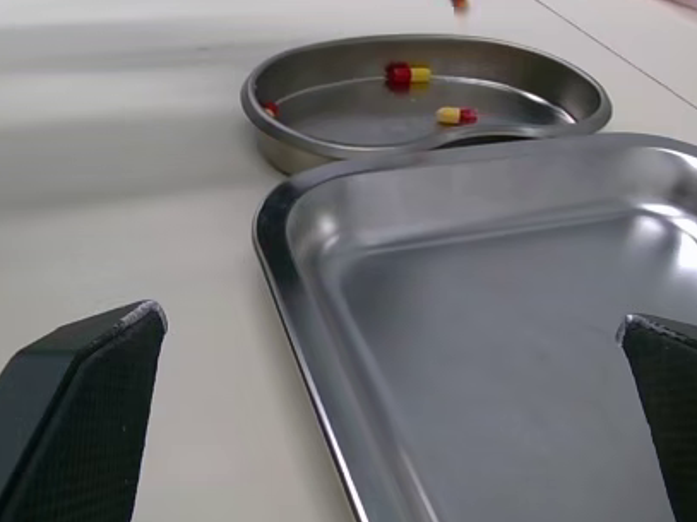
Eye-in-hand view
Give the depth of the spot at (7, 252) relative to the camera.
Depth: 24.4 centimetres.
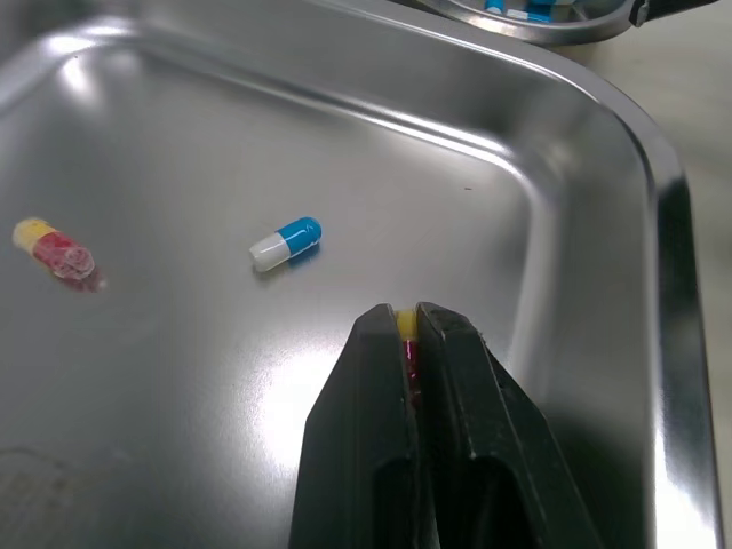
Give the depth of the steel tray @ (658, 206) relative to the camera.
Depth: 10.4 centimetres.
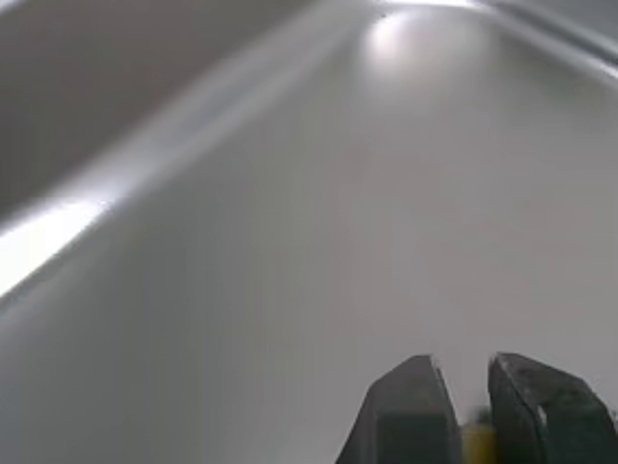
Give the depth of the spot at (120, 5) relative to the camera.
Depth: 12.0 centimetres.
